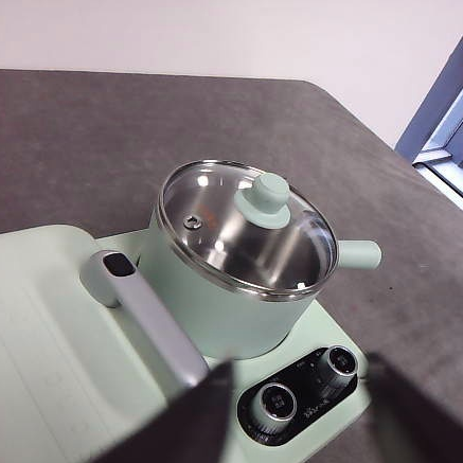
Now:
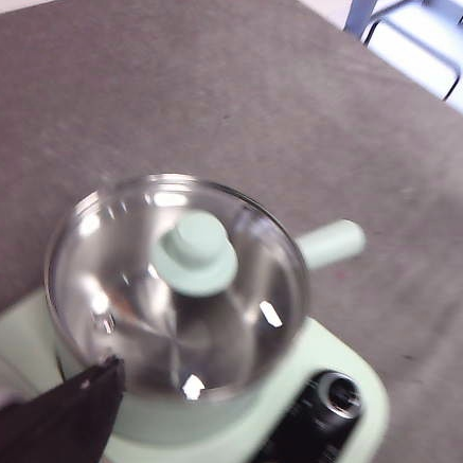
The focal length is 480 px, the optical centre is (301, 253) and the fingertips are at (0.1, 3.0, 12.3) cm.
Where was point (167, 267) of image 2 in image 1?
[244, 204]
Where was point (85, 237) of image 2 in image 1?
[190, 180]
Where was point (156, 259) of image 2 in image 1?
[237, 201]
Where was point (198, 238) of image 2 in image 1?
[271, 187]
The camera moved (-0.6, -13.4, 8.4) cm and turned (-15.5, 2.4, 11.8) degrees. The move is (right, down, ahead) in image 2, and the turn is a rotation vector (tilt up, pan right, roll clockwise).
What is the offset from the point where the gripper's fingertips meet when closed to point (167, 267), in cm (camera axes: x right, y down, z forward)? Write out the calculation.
Same point in image 1: (244, 204)
Lens distortion: small
With the camera's turn undone = (244, 204) rotated by (15.5, -2.4, -11.8) degrees = (196, 82)
Shift in y = 82 - 267 = -185 px
Pixels from centre = 82 - 253 = -171 px
Depth = (focal length * move down - pixels from centre * move ahead) / shift = (480 * (-13.4) - (-171) * 8.4) / (-185) = (-6432 - (-1436.4)) / (-185) = -4995.6 / (-185) = 27.0 cm
Right of the camera = (x - centre x) * depth / focal length = (167 - 301) * 27.0 / 480 = -7.5 cm
Down from the camera = (y - centre y) * depth / focal length = (267 - 253) * 27.0 / 480 = 0.8 cm
Offset = (right, down, depth) - fingertips = (-7.5, 0.8, 27.0) - (0.1, 3.0, 12.3) = (-7.6, -2.2, 14.7) cm
Between the fingers? no
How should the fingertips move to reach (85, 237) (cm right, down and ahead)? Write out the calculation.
Same point in image 1: (190, 180)
Lens distortion: small
With the camera's turn undone = (190, 180) rotated by (15.5, -2.4, -11.8) degrees = (131, 67)
Shift in y = 67 - 237 = -170 px
Pixels from centre = 67 - 253 = -186 px
Depth = (focal length * move down - pixels from centre * move ahead) / shift = (480 * (-13.4) - (-186) * 8.4) / (-170) = (-6432 - (-1562.4)) / (-170) = -4869.6 / (-170) = 28.6 cm
Right of the camera = (x - centre x) * depth / focal length = (85 - 301) * 28.6 / 480 = -12.9 cm
Down from the camera = (y - centre y) * depth / focal length = (237 - 253) * 28.6 / 480 = -1.0 cm
Offset = (right, down, depth) - fingertips = (-12.9, -1.0, 28.6) - (0.1, 3.0, 12.3) = (-13.0, -4.0, 16.3) cm
Between the fingers? no
